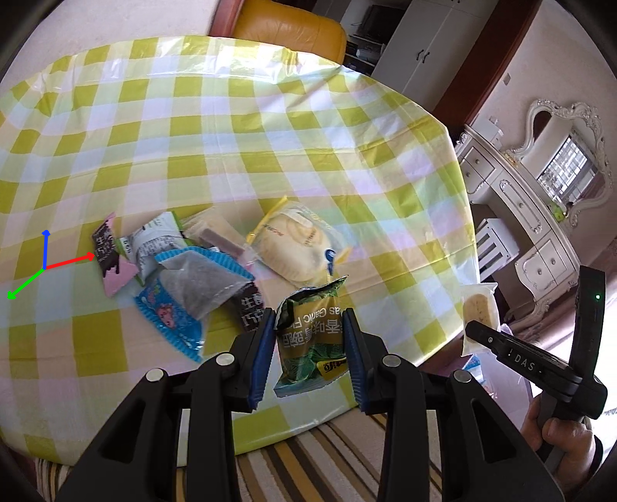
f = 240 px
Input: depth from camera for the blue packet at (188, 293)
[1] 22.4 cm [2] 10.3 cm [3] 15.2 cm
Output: 3
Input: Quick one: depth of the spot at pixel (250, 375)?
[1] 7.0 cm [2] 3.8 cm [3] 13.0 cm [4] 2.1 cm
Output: 1
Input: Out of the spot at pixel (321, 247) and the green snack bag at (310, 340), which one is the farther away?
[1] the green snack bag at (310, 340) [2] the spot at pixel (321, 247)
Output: 2
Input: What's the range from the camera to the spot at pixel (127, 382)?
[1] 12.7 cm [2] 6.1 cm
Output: 1
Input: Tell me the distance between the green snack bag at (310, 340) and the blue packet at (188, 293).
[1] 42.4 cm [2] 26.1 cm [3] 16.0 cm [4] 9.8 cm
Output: 4
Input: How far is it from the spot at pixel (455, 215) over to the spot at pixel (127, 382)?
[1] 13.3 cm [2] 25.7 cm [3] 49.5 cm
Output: 3
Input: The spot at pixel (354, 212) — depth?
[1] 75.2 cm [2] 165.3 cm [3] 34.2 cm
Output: 3
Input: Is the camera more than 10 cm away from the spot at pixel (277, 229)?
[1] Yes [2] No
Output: 1
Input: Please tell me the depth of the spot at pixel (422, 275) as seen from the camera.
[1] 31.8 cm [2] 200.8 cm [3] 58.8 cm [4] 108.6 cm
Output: 1
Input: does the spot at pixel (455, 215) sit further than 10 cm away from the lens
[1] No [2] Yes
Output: 2
